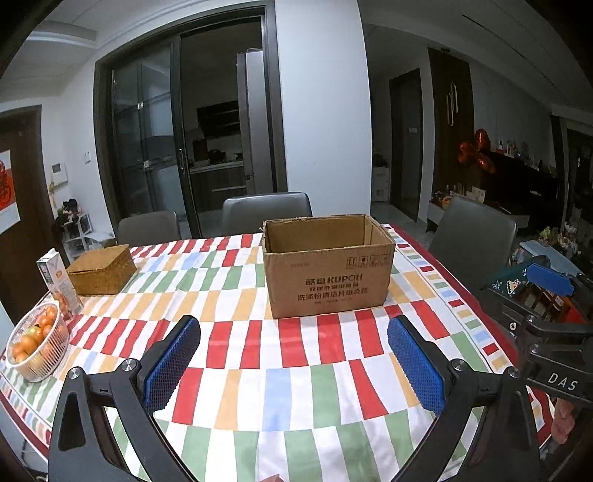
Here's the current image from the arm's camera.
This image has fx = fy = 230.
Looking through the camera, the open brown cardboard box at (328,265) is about 384 millimetres away.
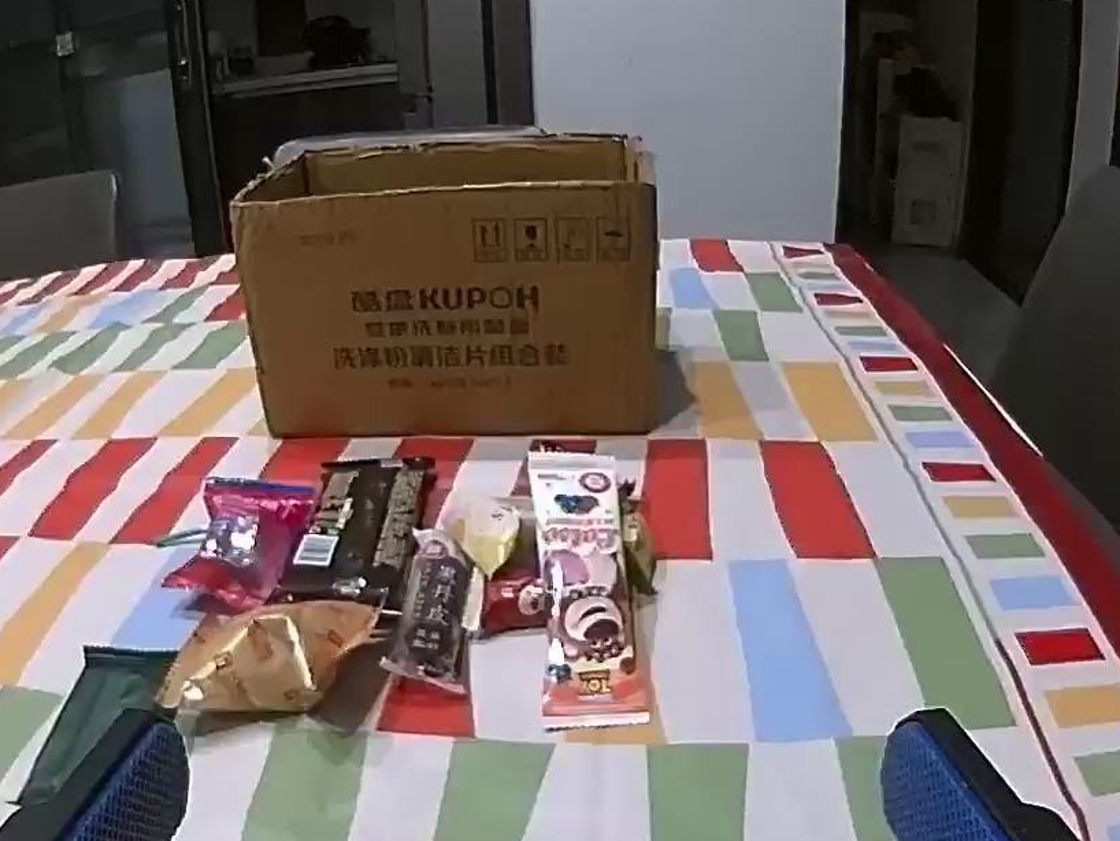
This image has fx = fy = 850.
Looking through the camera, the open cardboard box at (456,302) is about 456 millimetres away.
